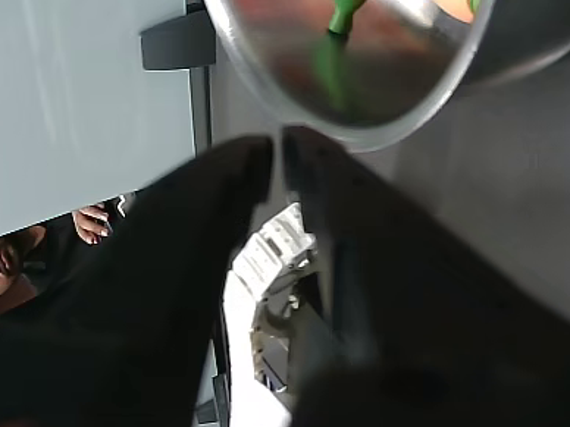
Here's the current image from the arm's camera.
camera to the spot at pixel 119,116 distance pls
Measure in mm. No need to be exact. Just the number. 585
distance camera the spot at pixel 348,37
Measure in mm. No need to be exact. Just the number. 312
i need the depth for the spot at pixel 222,5
Measure in mm. No need to be exact. Just the number. 306
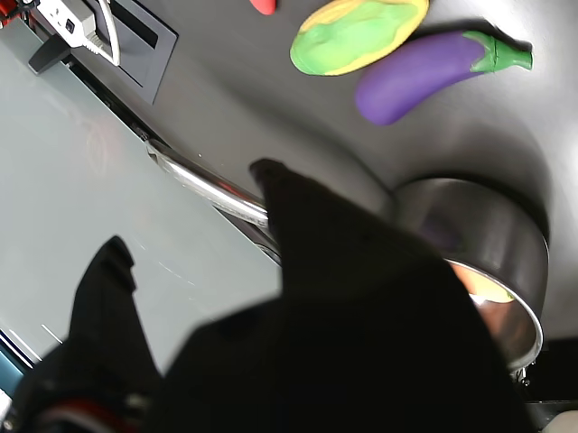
camera to the spot at pixel 55,298 distance pls
Measure in mm. No need to be exact. Just the number. 506
distance camera the spot at pixel 19,98
Measure in mm. No need to be exact. Just the number. 507
i need the depth for the spot at pixel 105,101
Measure in mm. No need to be exact. Just the number. 575
